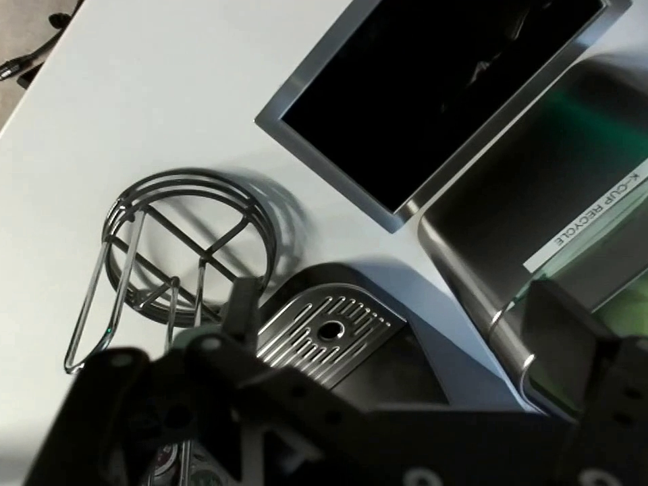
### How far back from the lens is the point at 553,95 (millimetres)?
462 millimetres or so.

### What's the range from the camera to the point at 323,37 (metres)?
Depth: 0.408 metres.

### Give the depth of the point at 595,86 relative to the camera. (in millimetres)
Somewhere near 438 millimetres.

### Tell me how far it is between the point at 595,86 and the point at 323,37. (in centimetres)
About 23.7 centimetres, straight-line.

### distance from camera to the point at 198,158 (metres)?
Roughly 0.440 metres from the viewpoint.

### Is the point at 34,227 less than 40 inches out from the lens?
yes

